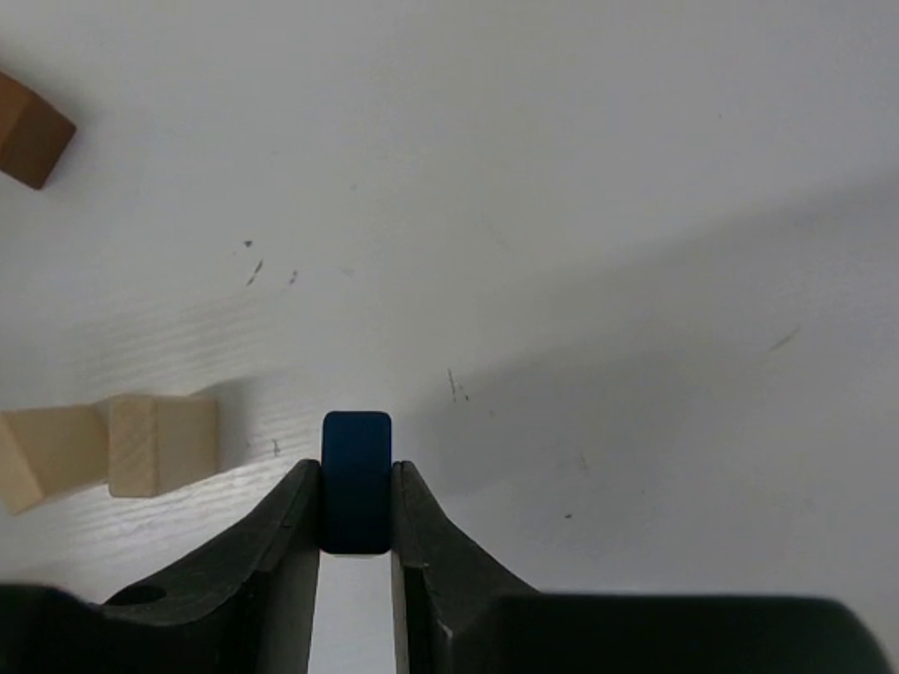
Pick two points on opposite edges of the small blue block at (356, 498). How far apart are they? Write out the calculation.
Physical size: about 3.0 cm
Opposite edges: (356, 411), (356, 555)
Apparent size = 555 - 411 = 144 px
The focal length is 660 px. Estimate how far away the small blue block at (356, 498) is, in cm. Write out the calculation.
Depth = focal length * physical size / apparent size = 660 * 3.0 / 144 = 13.8 cm
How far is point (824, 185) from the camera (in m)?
0.238
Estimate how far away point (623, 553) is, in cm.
23.9
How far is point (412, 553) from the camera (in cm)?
9.1
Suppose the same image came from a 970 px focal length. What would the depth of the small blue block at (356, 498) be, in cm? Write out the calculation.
Depth = focal length * physical size / apparent size = 970 * 3.0 / 144 = 20.2 cm
